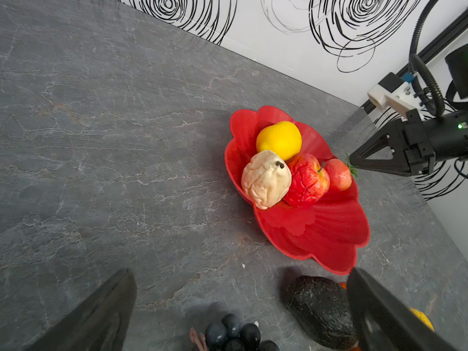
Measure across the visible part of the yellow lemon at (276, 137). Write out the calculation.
Real span: about 7.2 cm
Edge pixels: (259, 132), (301, 146)
Span in the image = sqrt((301 - 259)^2 + (146 - 132)^2) = 44 px
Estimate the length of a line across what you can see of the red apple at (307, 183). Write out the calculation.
Real span: about 6.9 cm
Edge pixels: (305, 205), (310, 154)
Span in the image = sqrt((310 - 305)^2 + (205 - 154)^2) = 51 px
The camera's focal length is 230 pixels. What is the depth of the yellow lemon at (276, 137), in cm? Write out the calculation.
Depth = focal length * real span / span in the image = 230 * 7.2 / 44 = 37.6 cm
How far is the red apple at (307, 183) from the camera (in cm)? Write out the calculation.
Depth = focal length * real span / span in the image = 230 * 6.9 / 51 = 31.1 cm
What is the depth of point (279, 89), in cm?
59.3
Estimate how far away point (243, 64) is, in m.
0.570
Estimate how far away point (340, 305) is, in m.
0.239
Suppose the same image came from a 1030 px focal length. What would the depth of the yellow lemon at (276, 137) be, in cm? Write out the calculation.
Depth = focal length * real span / span in the image = 1030 * 7.2 / 44 = 168.5 cm
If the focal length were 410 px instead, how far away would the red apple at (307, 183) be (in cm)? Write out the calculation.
Depth = focal length * real span / span in the image = 410 * 6.9 / 51 = 55.5 cm
